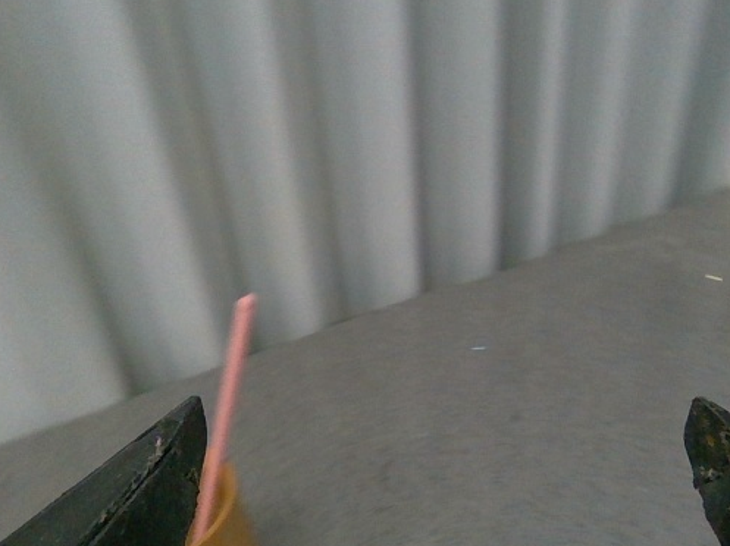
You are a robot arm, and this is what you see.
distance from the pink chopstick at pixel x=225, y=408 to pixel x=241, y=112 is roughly 358 millimeters
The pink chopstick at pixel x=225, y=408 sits 303 millimeters from the camera.
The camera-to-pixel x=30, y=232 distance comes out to 497 millimeters.
